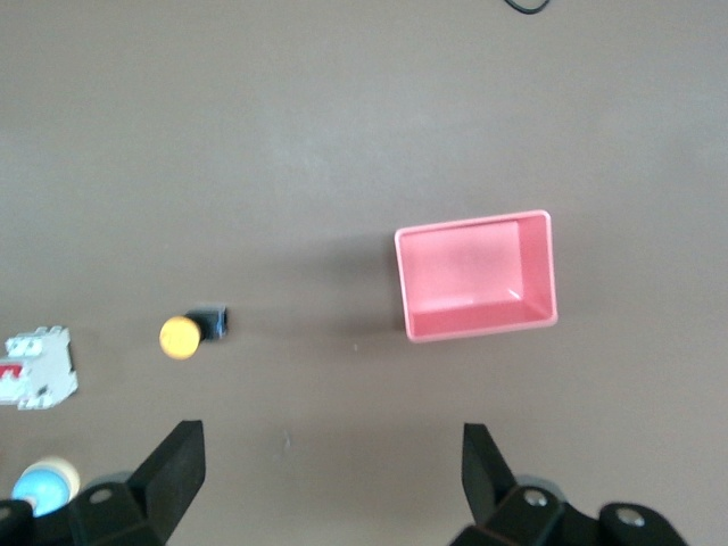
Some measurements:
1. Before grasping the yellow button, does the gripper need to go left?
yes
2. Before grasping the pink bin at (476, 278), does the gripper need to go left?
no
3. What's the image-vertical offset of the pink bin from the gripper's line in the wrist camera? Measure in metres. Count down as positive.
-0.018
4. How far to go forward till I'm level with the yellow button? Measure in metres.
0.252
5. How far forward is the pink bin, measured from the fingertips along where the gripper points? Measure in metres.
0.325
